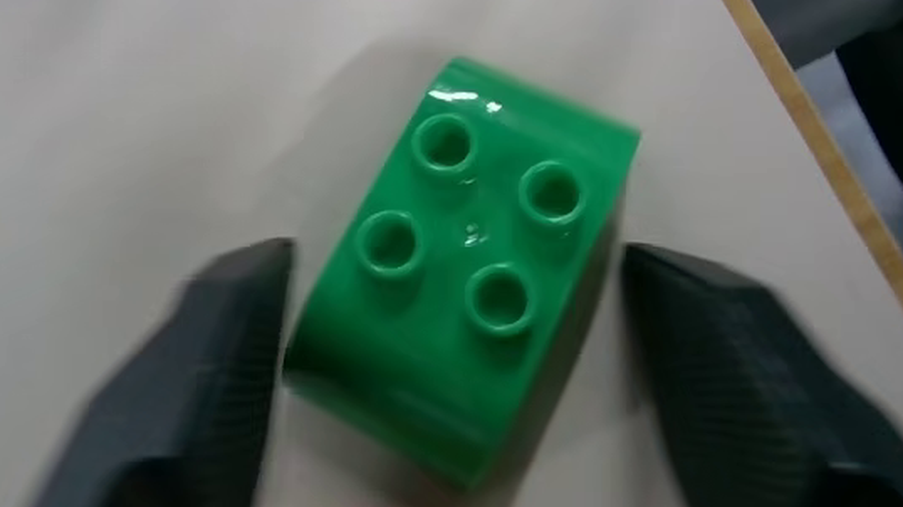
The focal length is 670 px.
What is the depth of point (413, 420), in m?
0.09
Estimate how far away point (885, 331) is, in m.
0.09
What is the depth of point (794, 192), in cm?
10.1
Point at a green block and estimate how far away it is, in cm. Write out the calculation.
Position in the image: (460, 259)
Endpoints: (379, 439), (542, 92)
Apparent size = √((542 − 379)² + (439 − 92)²) = 383 px
Actual size ≈ 5.4 cm
Depth = focal length × actual size / apparent size = 670 × 5.4 / 383 = 9.4 cm
